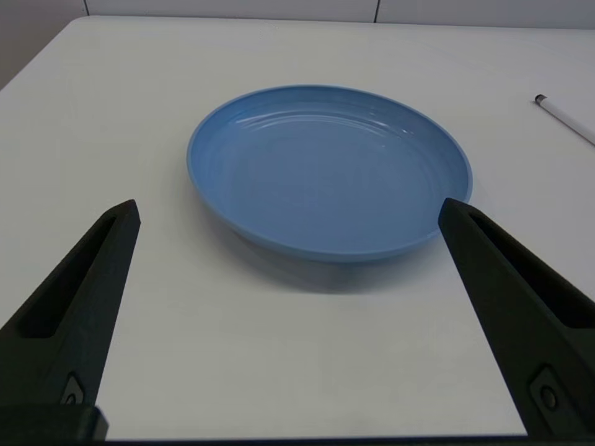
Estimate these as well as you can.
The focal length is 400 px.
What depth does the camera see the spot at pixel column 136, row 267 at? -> Roughly 23.8cm.
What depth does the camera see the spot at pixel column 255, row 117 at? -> Roughly 34.3cm.
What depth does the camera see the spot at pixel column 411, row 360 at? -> Roughly 21.1cm.
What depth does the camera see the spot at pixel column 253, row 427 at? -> Roughly 18.0cm.
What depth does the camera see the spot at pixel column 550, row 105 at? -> Roughly 41.6cm.
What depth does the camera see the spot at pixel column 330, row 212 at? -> Roughly 28.1cm.
